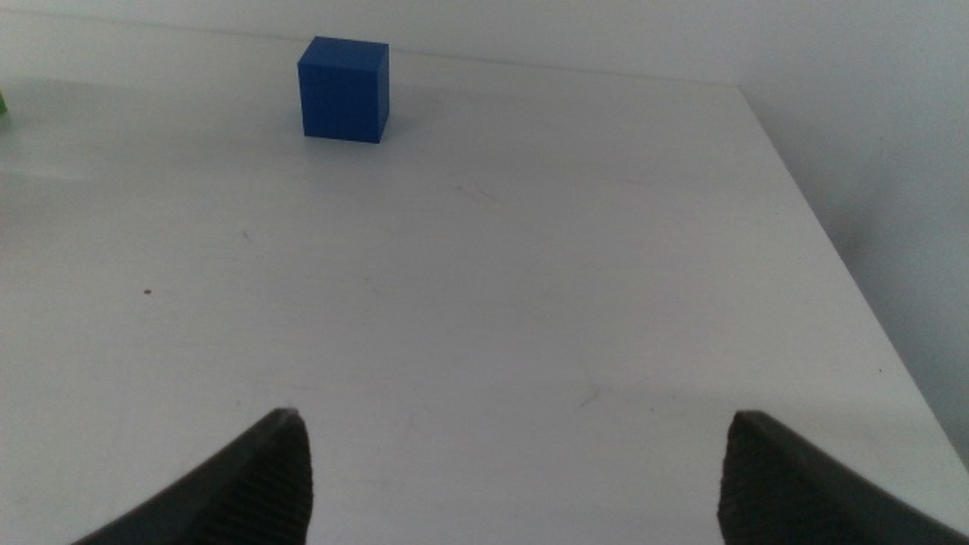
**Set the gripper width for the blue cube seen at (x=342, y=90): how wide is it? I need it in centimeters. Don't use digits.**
Six centimetres.

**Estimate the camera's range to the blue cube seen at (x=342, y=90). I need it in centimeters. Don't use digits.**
Forty-five centimetres.

